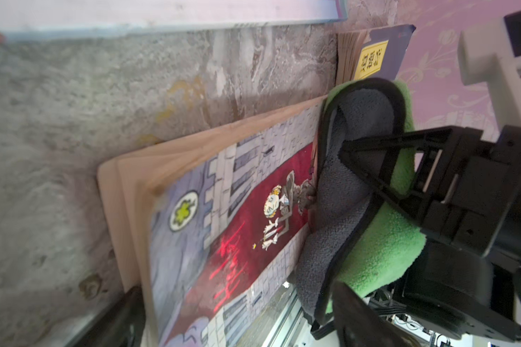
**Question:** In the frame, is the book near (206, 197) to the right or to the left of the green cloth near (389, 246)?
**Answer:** left

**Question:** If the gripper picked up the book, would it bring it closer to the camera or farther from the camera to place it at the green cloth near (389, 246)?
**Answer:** farther

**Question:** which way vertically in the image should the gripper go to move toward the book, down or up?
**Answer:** up

